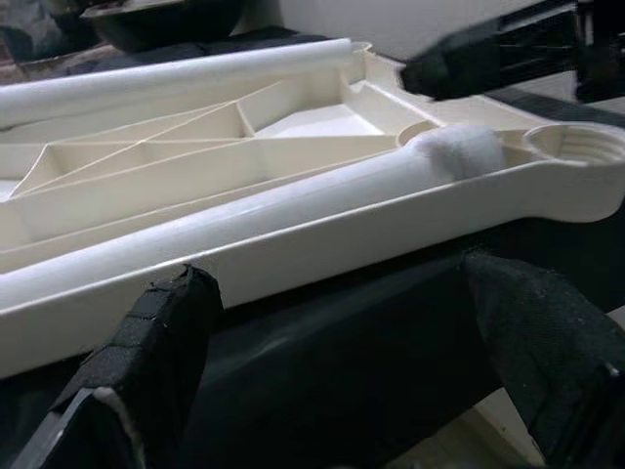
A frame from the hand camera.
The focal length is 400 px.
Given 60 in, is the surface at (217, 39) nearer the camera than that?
yes

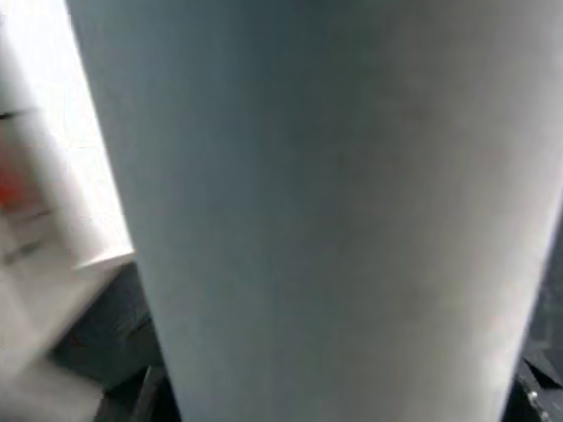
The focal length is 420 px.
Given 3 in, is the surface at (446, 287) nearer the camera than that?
yes

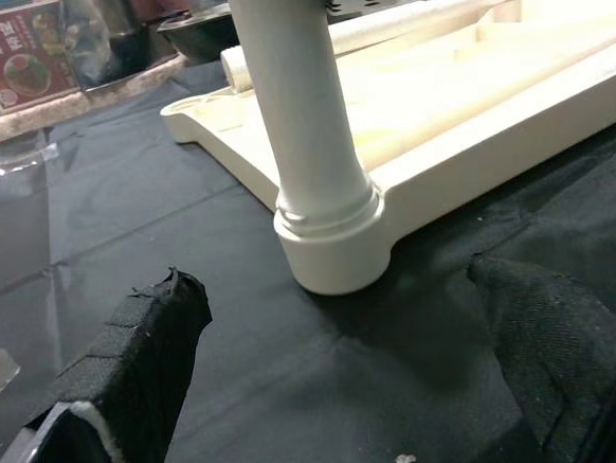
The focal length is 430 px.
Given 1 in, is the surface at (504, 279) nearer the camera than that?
no

